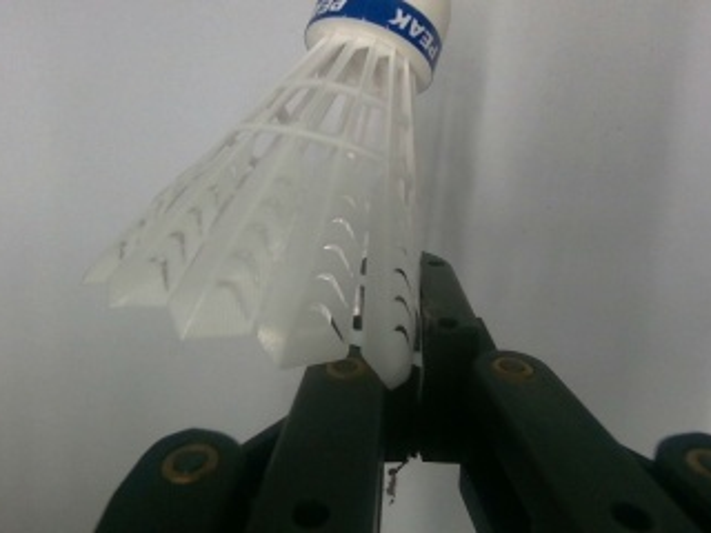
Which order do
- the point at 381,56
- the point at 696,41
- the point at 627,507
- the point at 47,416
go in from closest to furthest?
the point at 627,507, the point at 381,56, the point at 696,41, the point at 47,416

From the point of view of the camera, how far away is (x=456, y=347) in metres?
0.075

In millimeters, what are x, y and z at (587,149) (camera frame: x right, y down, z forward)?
(75, -38, 156)

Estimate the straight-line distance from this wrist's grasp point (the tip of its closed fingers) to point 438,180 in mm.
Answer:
61

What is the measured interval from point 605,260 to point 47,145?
0.192 meters

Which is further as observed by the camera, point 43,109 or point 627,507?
point 43,109

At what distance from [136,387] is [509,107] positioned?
0.161 m

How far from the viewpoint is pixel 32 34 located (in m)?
0.157

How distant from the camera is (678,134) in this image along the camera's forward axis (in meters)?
0.154

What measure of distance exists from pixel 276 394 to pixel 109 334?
2.49 inches

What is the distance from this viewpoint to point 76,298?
0.170 meters

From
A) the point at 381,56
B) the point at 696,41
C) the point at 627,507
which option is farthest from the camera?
the point at 696,41

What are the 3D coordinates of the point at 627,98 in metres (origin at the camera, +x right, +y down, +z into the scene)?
(0.087, -0.053, 0.153)

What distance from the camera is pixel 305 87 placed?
0.067 meters

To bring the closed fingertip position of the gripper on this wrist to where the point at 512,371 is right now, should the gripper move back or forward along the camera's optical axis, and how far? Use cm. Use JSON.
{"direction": "back", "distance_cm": 4.2}

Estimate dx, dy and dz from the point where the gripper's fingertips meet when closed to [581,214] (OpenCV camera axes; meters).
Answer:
(0.066, -0.024, 0.047)

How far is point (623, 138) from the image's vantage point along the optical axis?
0.509ft

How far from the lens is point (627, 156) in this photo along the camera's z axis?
0.156 meters

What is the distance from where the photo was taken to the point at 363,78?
0.066 meters

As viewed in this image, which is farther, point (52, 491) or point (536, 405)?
point (52, 491)

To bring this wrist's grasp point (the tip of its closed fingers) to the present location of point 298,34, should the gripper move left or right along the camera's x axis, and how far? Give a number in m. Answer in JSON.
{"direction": "left", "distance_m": 0.026}

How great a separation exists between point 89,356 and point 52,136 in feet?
0.255

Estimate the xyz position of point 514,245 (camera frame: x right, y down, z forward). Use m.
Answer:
(0.053, -0.007, 0.161)

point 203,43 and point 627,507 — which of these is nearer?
point 627,507

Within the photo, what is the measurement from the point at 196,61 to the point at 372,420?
139 millimetres

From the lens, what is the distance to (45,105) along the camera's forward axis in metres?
0.161

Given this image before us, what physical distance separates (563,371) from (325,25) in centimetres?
14.3
